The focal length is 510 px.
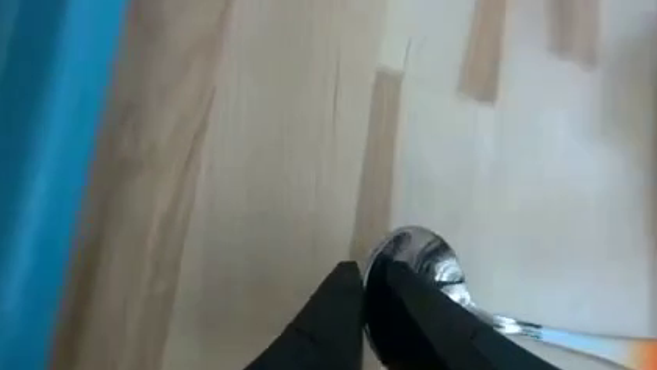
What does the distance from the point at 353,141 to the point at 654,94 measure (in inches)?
4.81

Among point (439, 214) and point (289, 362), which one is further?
point (439, 214)

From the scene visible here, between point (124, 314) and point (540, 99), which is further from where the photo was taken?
point (540, 99)

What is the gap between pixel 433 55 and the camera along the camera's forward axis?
0.147 meters

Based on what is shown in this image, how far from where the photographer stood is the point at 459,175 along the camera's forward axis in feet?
0.477

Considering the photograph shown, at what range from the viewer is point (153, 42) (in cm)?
11.7

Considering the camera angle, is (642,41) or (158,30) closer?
(158,30)

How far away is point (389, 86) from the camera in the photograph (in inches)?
5.51

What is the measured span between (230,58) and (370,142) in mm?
42

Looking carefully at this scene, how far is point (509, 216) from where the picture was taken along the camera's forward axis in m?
0.151

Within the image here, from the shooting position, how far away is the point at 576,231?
0.160 m

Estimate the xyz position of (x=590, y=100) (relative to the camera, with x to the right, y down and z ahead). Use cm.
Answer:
(8.7, -2.8, 16.9)

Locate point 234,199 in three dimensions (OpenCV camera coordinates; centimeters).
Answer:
(-2.2, 0.3, 12.0)

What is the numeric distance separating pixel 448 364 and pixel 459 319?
1.5cm

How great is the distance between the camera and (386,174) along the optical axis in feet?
0.448

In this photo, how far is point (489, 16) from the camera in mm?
156

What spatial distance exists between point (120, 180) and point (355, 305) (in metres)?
0.061
